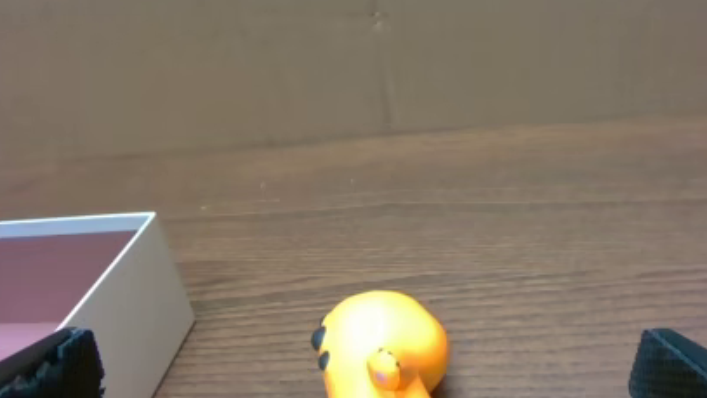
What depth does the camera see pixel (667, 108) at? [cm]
Roughly 56.6 cm.
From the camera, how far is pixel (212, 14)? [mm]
Approximately 598 mm.
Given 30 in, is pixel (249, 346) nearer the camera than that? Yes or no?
Yes.
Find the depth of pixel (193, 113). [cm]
It's about 66.6 cm away.
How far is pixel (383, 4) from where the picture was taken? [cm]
About 56.2 cm.
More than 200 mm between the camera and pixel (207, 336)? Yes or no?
Yes.
